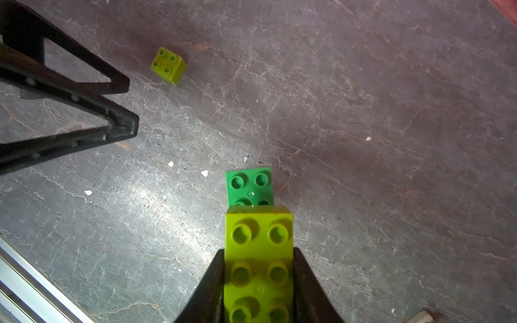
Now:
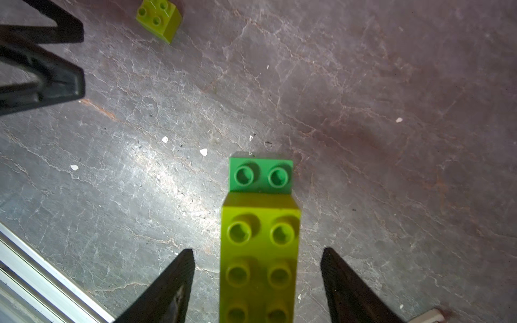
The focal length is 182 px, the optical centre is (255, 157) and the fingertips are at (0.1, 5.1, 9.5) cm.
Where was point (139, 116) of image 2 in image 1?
[148, 144]
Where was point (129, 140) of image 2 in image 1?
[139, 166]
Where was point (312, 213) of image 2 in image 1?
[302, 223]
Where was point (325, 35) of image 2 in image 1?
[302, 75]
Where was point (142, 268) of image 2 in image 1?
[147, 287]
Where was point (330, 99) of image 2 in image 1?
[310, 124]
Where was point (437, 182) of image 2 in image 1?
[408, 190]
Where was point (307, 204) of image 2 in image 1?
[297, 215]
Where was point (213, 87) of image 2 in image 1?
[213, 118]
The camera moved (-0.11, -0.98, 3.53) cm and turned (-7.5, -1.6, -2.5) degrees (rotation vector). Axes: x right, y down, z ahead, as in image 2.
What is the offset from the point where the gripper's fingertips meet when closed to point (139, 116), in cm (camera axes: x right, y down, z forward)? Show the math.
In image 1: (148, 144)
Lens distortion: small
With the camera's turn undone = (148, 144) rotated by (7.5, 1.6, 2.5) degrees = (154, 115)
Parallax in x = 154 - 139 = 15 px
Pixels from centre = 154 - 255 = -101 px
Depth = (focal length * move right - pixels from centre * move ahead) / parallax = (182 * (-0.11) - (-101) * 3.53) / 15 = (-20.02 - (-356.53)) / 15 = 336.51 / 15 = 22.4 cm
Right of the camera ~ -14.4 cm
Down from the camera ~ -4.8 cm
Offset = (right, down, depth) - fingertips = (-14.4, -4.8, 22.4) - (0.1, 5.1, 9.5) = (-14.5, -9.9, 12.9) cm
If I closed now, would that point be between the fingertips? no
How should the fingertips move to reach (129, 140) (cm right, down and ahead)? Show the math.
In image 1: (139, 166)
Lens distortion: small
With the camera's turn undone = (139, 166) rotated by (7.5, 1.6, 2.5) degrees = (146, 137)
Parallax in x = 146 - 129 = 17 px
Pixels from centre = 146 - 255 = -109 px
Depth = (focal length * move right - pixels from centre * move ahead) / parallax = (182 * (-0.11) - (-109) * 3.53) / 17 = (-20.02 - (-384.77)) / 17 = 364.75 / 17 = 21.5 cm
Right of the camera ~ -15.0 cm
Down from the camera ~ -1.9 cm
Offset = (right, down, depth) - fingertips = (-15.0, -1.9, 21.5) - (0.1, 5.1, 9.5) = (-15.1, -7.0, 12.0) cm
If I closed now, would that point be between the fingertips? no
